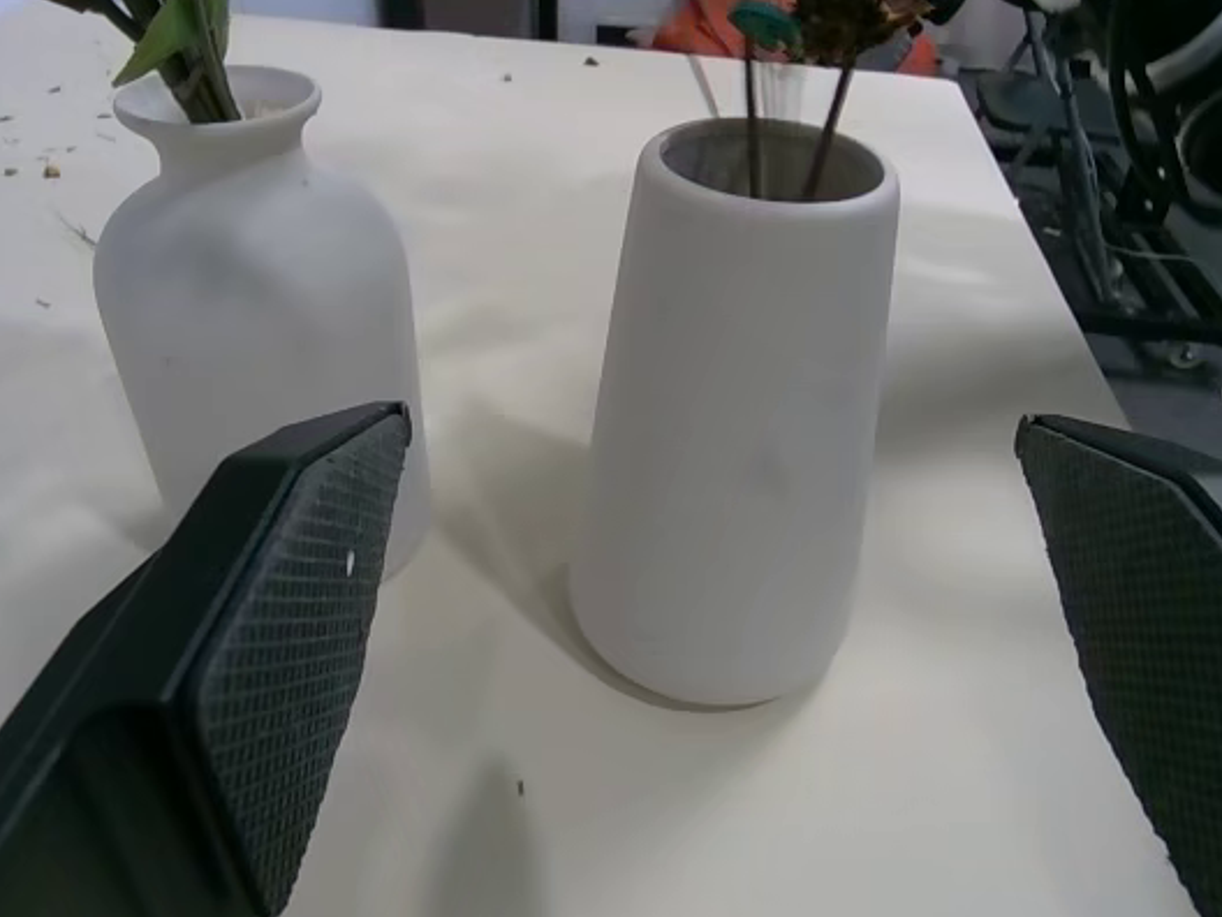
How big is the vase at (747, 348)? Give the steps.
Physical span ≈ 14.4 cm
Opposite edges: (694, 703), (782, 123)
Span in pixels = √((782 - 694)² + (703 - 123)²) = 587 px
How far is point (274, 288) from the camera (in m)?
0.21
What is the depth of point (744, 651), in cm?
22.3
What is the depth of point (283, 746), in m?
0.07
